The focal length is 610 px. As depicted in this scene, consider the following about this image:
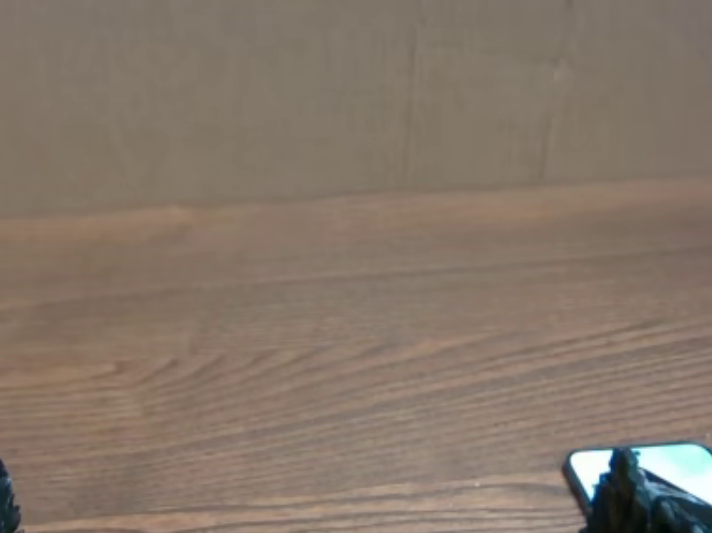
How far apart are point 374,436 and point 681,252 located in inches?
13.33

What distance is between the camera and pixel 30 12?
0.509 m

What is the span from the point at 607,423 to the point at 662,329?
11.3 cm

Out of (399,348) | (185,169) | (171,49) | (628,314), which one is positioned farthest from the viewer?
(185,169)

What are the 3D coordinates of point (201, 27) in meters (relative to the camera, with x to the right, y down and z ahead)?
(-0.138, -0.213, 0.538)

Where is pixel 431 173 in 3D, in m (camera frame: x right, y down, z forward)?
(0.076, -0.095, 0.634)

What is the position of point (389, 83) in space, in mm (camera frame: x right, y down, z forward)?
(31, -174, 587)

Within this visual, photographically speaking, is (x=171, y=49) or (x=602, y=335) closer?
(x=602, y=335)

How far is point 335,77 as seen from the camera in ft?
1.892

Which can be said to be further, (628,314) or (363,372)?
(628,314)

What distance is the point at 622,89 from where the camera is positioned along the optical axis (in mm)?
625

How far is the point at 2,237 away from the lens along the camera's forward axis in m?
0.541

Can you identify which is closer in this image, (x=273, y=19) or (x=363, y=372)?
(x=363, y=372)

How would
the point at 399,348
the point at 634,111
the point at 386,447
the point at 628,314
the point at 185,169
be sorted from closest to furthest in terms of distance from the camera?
the point at 386,447, the point at 399,348, the point at 628,314, the point at 185,169, the point at 634,111

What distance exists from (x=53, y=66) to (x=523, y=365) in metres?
0.469

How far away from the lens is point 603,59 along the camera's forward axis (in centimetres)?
60.9

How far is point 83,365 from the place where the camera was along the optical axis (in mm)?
381

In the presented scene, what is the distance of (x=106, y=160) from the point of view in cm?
57.6

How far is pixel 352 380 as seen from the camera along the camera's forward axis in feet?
1.224

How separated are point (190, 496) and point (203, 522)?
0.061 feet

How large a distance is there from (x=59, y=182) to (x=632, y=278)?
0.520m

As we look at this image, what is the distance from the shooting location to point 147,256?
510 millimetres

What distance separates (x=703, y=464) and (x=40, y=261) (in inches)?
19.35
